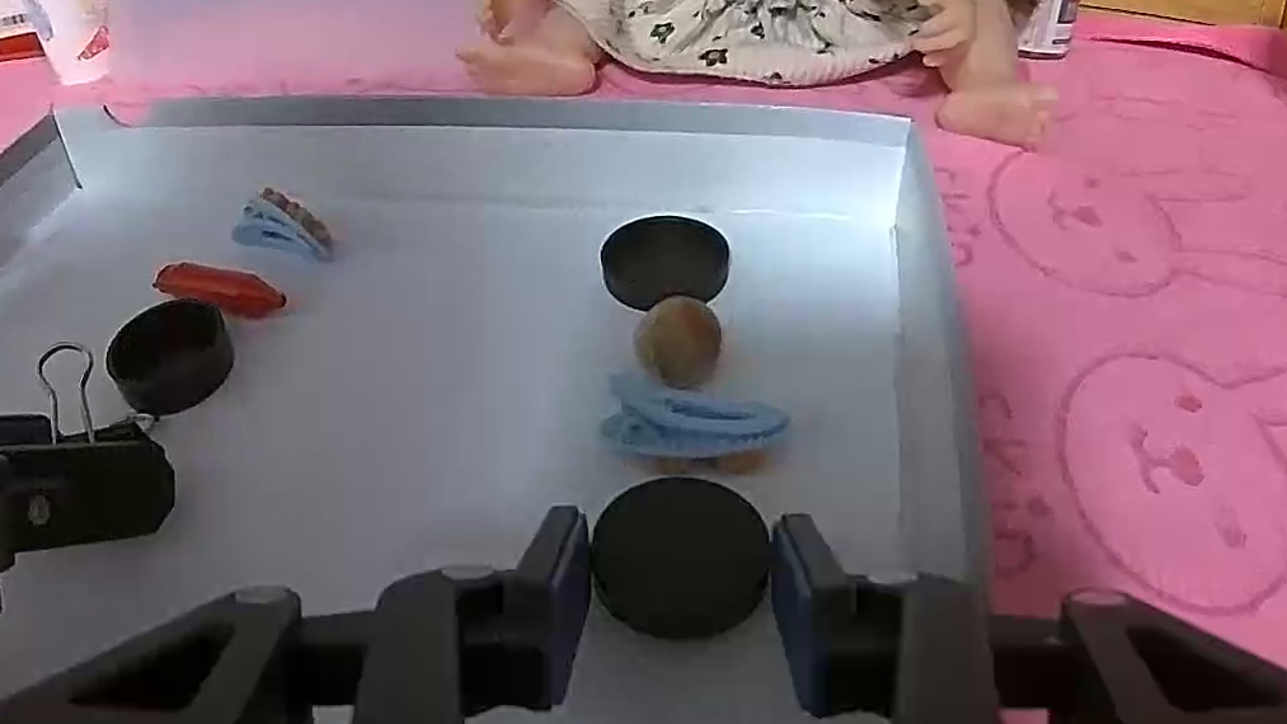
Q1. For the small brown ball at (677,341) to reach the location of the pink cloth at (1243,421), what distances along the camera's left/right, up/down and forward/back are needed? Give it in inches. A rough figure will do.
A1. right: 5 in, then down: 1 in, then back: 0 in

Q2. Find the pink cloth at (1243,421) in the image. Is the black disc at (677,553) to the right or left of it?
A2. left

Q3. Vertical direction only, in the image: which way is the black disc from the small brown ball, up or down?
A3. down

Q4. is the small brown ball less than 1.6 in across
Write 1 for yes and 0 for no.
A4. 1

